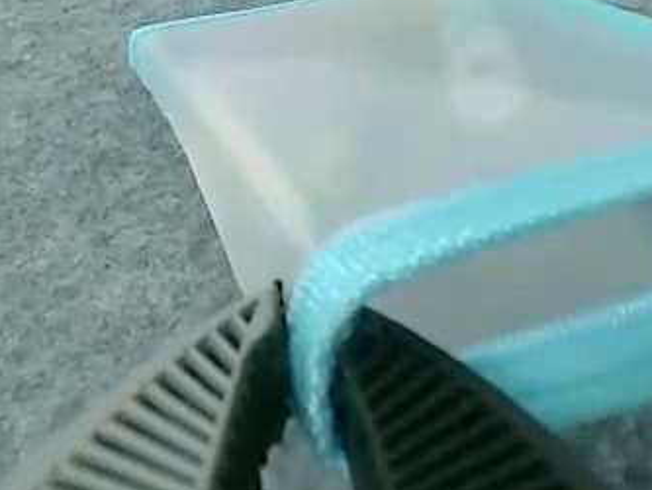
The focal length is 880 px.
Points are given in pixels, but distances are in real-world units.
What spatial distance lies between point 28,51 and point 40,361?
139 mm

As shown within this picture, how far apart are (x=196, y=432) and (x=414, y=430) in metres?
0.023

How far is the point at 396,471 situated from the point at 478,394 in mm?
15

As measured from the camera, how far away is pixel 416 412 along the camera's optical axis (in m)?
0.101

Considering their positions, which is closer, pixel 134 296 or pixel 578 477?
pixel 578 477

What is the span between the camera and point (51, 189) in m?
0.284

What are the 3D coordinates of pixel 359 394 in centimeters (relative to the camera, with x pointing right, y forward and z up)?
(0.4, 10.7, -1.8)

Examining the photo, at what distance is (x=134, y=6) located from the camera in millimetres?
342

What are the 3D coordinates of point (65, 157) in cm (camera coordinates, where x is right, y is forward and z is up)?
(-8.4, 29.3, 2.9)

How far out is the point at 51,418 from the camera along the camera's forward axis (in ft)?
0.764

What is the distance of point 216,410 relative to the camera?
102mm

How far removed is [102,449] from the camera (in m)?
0.097

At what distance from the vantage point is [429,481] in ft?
0.297

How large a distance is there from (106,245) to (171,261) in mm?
22

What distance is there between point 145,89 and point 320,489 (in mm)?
160

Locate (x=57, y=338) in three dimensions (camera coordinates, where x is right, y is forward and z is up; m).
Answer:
(-0.072, 0.248, -0.025)

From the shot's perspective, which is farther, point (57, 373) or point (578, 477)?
point (57, 373)

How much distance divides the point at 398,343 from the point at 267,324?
0.058 ft

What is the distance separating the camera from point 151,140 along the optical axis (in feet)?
0.960

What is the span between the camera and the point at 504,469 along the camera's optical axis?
0.090 meters
